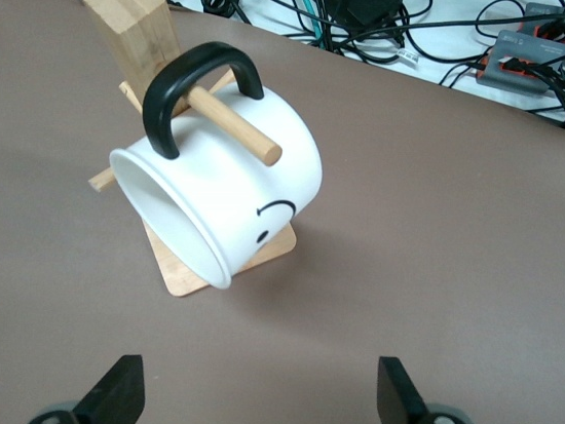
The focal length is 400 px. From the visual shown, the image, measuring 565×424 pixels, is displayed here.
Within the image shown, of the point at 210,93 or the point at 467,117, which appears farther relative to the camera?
the point at 467,117

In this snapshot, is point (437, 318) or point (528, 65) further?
point (528, 65)

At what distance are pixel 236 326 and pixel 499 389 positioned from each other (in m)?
0.319

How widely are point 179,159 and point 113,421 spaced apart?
11.4 centimetres

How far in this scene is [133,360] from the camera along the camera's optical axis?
0.143 meters

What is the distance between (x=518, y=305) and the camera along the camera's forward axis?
48.2 cm

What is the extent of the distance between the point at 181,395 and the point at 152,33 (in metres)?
0.391

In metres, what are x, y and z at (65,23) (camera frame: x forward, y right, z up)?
(0.549, -0.295, 0.256)

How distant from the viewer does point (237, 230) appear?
0.198 meters

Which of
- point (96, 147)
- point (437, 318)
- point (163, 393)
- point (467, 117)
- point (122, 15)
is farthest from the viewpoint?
point (467, 117)

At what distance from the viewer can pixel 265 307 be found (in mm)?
465

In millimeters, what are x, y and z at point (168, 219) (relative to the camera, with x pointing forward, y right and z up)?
(261, -74, -5)

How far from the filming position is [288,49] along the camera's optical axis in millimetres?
554

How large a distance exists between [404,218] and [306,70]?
23.9cm

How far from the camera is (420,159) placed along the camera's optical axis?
525mm

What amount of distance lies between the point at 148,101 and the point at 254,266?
12.56 inches

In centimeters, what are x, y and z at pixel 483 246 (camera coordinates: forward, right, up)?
(49.9, 25.5, -4.5)

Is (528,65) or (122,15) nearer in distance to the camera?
(122,15)

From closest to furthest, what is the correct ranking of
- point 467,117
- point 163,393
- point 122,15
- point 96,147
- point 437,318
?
point 122,15 → point 163,393 → point 437,318 → point 96,147 → point 467,117

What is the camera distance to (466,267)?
491mm

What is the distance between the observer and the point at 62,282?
0.460 m

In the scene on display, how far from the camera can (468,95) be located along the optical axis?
0.553 m

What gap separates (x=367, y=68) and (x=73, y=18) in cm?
40.7
